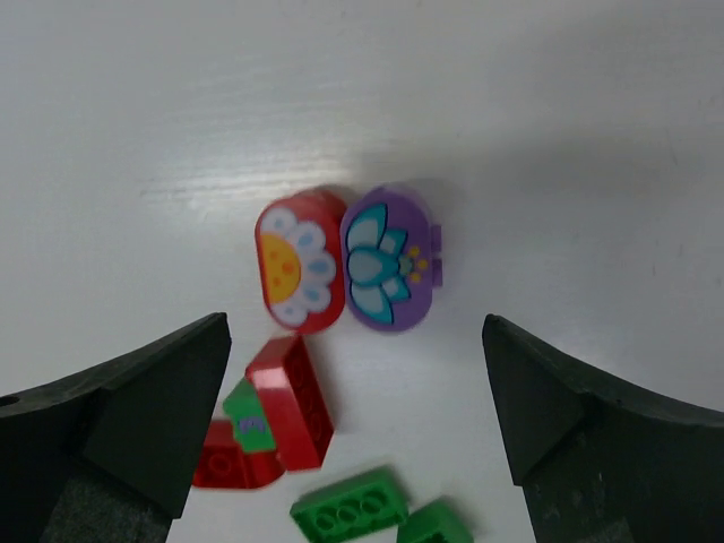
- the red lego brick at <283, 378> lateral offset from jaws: left by 4 centimeters
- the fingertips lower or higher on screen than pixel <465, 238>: lower
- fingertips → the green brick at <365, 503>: 16 centimeters
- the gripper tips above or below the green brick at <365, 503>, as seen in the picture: above
